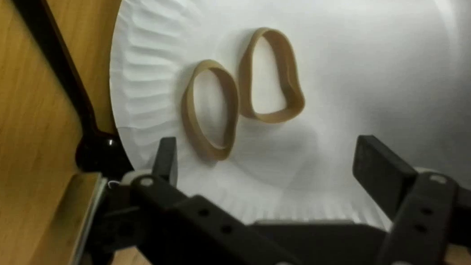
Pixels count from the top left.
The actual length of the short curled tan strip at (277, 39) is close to 5.3 cm.
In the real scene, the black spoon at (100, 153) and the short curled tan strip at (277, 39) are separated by 11.6 cm, point to point.
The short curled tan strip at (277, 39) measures 3.2 cm across.
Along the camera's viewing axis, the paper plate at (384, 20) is 17.1 cm out.
